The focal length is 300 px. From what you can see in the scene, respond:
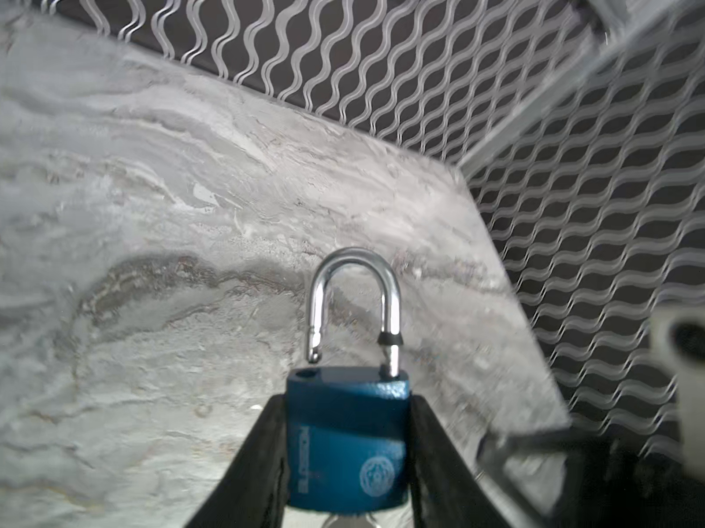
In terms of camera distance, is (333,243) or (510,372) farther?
(510,372)

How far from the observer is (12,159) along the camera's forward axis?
28.0 cm

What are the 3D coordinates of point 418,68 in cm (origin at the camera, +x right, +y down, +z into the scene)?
(13.4, -37.0, 57.6)

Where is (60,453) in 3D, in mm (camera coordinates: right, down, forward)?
(-216, 131, 225)

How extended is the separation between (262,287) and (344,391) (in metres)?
0.297

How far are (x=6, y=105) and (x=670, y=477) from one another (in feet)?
1.930

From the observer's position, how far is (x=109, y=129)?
342 millimetres

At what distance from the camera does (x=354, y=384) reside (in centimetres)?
8.9

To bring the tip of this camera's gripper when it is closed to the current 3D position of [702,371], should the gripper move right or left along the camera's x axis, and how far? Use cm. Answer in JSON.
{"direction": "right", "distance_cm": 16.3}

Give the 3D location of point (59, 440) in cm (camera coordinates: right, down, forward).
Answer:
(-21.9, 12.3, 22.7)

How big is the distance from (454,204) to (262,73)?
0.488 metres

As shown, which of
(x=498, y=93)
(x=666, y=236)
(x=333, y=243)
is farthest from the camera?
(x=498, y=93)

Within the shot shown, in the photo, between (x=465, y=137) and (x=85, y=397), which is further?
(x=465, y=137)

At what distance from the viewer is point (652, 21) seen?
0.522 metres

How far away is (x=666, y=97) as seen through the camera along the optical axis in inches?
19.92

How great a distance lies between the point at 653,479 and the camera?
0.159m

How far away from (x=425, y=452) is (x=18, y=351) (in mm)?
322

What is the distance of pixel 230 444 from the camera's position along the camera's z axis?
28.3 cm

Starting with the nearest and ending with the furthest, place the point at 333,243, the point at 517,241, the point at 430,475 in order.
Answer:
the point at 430,475
the point at 333,243
the point at 517,241

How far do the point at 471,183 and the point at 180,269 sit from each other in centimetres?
77.9

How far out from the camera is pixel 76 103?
0.333m

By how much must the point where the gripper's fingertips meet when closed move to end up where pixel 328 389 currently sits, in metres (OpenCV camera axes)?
(-0.006, -0.012, -0.010)

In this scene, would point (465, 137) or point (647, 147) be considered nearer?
point (647, 147)

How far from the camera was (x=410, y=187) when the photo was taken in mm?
638

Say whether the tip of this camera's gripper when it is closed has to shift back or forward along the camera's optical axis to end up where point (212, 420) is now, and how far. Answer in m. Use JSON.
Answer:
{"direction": "forward", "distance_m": 0.186}

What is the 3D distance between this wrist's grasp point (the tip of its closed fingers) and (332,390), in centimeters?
1.6

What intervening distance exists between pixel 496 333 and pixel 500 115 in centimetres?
49.7
